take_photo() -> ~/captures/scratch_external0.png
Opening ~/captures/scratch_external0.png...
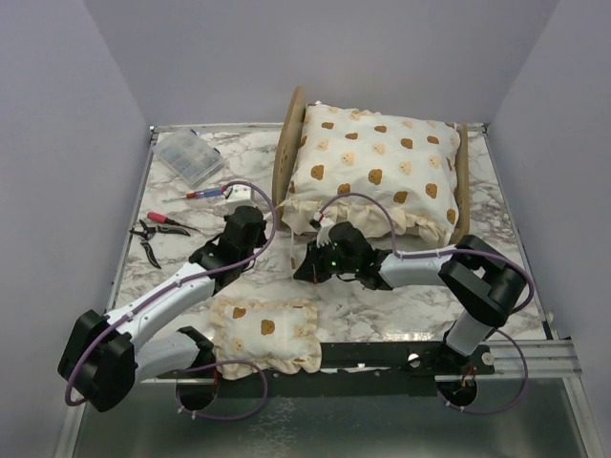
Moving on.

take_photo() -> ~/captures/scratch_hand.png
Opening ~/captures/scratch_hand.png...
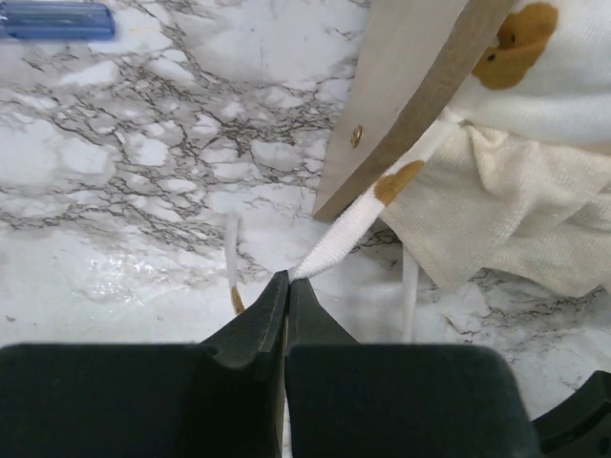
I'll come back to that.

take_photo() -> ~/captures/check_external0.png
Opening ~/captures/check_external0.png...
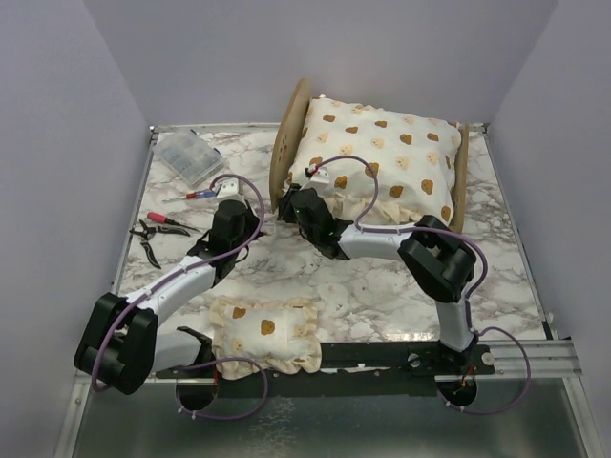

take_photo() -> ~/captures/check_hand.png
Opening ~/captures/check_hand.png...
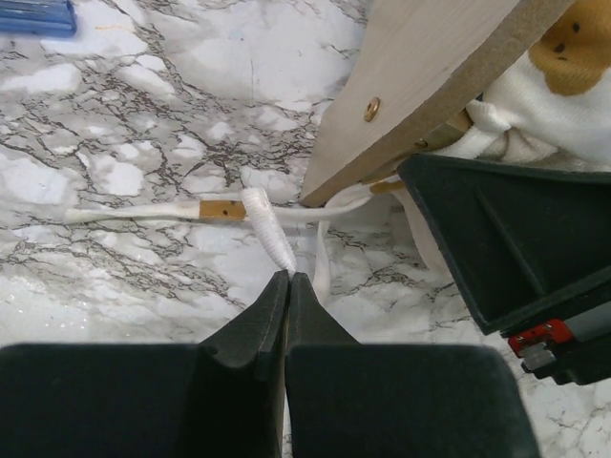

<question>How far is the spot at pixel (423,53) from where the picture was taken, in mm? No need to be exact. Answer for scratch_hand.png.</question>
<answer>I'd estimate 126 mm.</answer>
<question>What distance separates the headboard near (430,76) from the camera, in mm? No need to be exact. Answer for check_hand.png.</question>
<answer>That's 130 mm.</answer>
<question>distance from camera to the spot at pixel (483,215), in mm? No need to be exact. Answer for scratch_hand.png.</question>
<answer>That's 186 mm.</answer>
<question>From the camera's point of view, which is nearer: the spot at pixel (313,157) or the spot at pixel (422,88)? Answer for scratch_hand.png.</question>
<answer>Going with the spot at pixel (422,88).</answer>
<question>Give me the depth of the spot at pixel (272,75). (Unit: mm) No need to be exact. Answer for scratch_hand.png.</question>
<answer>Somewhere near 300 mm.</answer>
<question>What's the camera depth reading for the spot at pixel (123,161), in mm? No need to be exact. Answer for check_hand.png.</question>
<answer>227 mm from the camera.</answer>
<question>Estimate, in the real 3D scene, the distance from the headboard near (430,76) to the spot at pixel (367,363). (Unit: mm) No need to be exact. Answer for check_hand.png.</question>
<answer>I get 123 mm.</answer>
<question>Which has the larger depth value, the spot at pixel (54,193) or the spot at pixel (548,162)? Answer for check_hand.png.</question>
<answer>That's the spot at pixel (54,193).</answer>
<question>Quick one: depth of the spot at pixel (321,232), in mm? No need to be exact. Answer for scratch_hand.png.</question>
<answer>It's roughly 284 mm from the lens.</answer>
